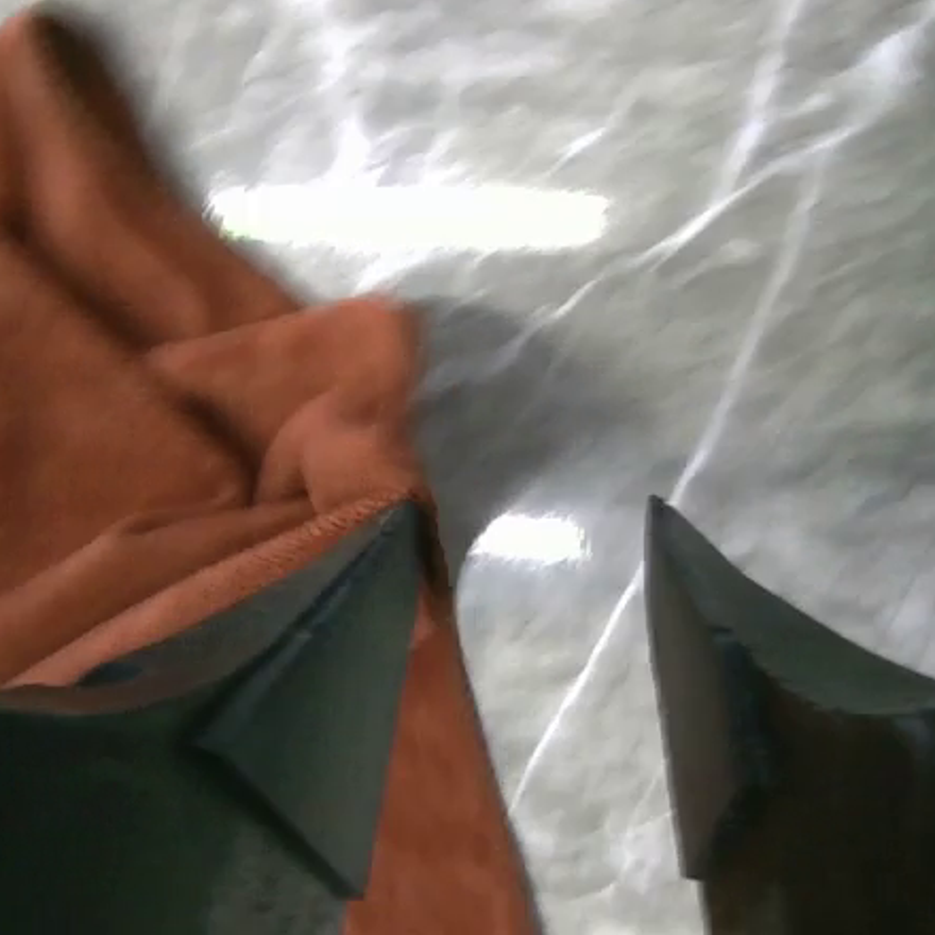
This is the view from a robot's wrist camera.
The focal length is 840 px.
To be level with the marble near x=715, y=190, the gripper must still advance 0.10 m.
To be level with the rust-brown towel near x=120, y=434, the gripper must still advance 0.07 m.
Measured against the claw, the rust-brown towel near x=120, y=434 lies left.
To bring the tool in line with the marble near x=715, y=190, nudge it right.
